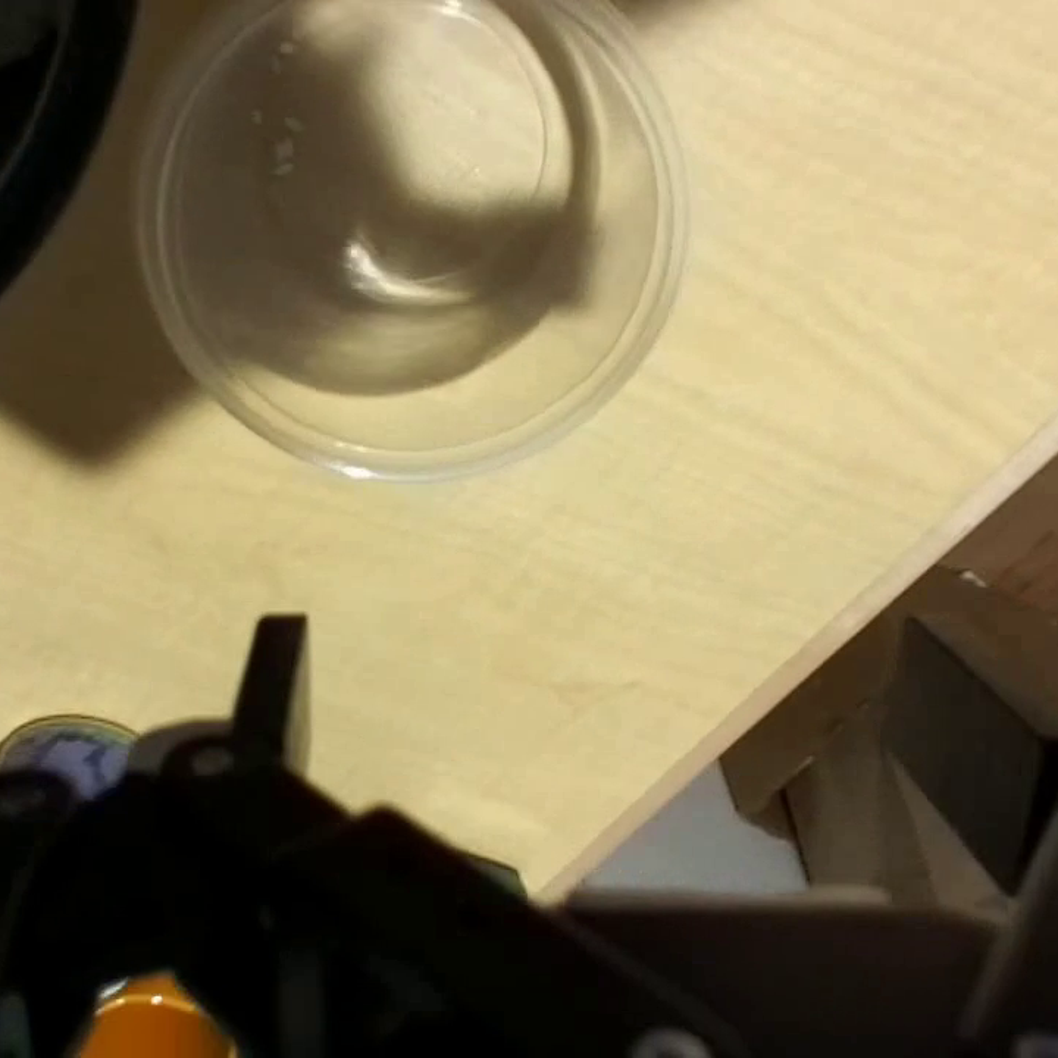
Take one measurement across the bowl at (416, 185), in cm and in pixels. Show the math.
Physical span ≈ 17.3 cm
Edges: (138, 239), (685, 239)
Span in the image = 685 - 138 = 547 px
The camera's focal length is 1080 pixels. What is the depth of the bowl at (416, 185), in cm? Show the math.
Distance from the camera = focal length × physical span / span in the image = 1080 × 17.3 / 547 = 34.2 cm
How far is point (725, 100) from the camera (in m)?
0.322
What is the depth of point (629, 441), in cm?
40.3
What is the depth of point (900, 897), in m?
1.333
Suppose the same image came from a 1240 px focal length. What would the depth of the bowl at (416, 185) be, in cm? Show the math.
Distance from the camera = focal length × physical span / span in the image = 1240 × 17.3 / 547 = 39.2 cm
